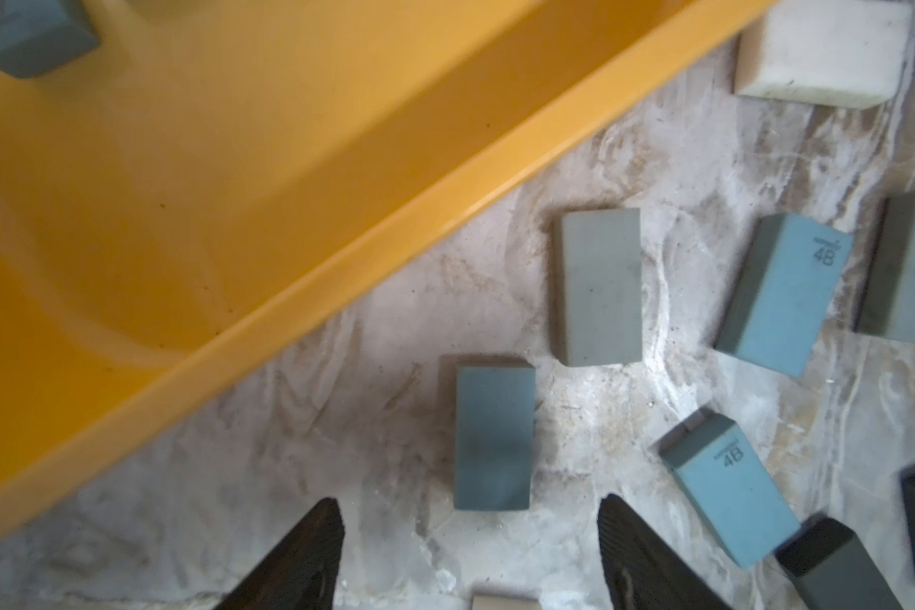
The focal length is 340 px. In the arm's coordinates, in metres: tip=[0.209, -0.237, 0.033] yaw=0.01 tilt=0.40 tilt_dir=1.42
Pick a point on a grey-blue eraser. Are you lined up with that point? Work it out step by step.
Grey-blue eraser: at (495, 390)
Going straight down, the gripper lands at: (468, 487)
Gap right in the picture: about 0.008 m
Gap up in the picture: about 0.029 m
Picture right, in the arm's axes = (cos(yaw), sin(yaw)) = (cos(0.01), sin(0.01)) = (1.000, 0.010)
Picture up, in the arm's axes = (-sin(yaw), cos(yaw)) = (-0.010, 1.000)
Move = gap right * picture right + gap up * picture up = 0.008 * (1.000, 0.010) + 0.029 * (-0.010, 1.000) = (0.008, 0.029) m
Goal = tip + move = (0.209, -0.237) + (0.008, 0.029) = (0.217, -0.208) m
Length of the move = sqrt(0.008^2 + 0.029^2) = 0.030 m
Lined up (within 0.02 m)? 0.030 >= 0.02, so no
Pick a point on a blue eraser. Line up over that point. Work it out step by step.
Blue eraser: at (798, 252)
Going straight down, the gripper lands at: (468, 487)
Gap right in the picture: about 0.102 m
Gap up in the picture: about 0.068 m
Picture right, in the arm's axes = (cos(yaw), sin(yaw)) = (cos(0.01), sin(0.01)) = (1.000, 0.010)
Picture up, in the arm's axes = (-sin(yaw), cos(yaw)) = (-0.010, 1.000)
Move = gap right * picture right + gap up * picture up = 0.102 * (1.000, 0.010) + 0.068 * (-0.010, 1.000) = (0.101, 0.069) m
Goal = tip + move = (0.209, -0.237) + (0.101, 0.069) = (0.310, -0.168) m
Length of the move = sqrt(0.101^2 + 0.069^2) = 0.122 m
Lined up before the move (within 0.02 m)? 0.122 >= 0.02, so no
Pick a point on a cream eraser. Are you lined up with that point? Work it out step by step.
Cream eraser: at (822, 52)
Going straight down, the gripper lands at: (468, 487)
Gap right in the picture: about 0.102 m
Gap up in the picture: about 0.121 m
Picture right, in the arm's axes = (cos(yaw), sin(yaw)) = (cos(0.01), sin(0.01)) = (1.000, 0.010)
Picture up, in the arm's axes = (-sin(yaw), cos(yaw)) = (-0.010, 1.000)
Move = gap right * picture right + gap up * picture up = 0.102 * (1.000, 0.010) + 0.121 * (-0.010, 1.000) = (0.101, 0.122) m
Goal = tip + move = (0.209, -0.237) + (0.101, 0.122) = (0.310, -0.115) m
Length of the move = sqrt(0.101^2 + 0.122^2) = 0.158 m
Lined up (within 0.02 m)? 0.158 >= 0.02, so no
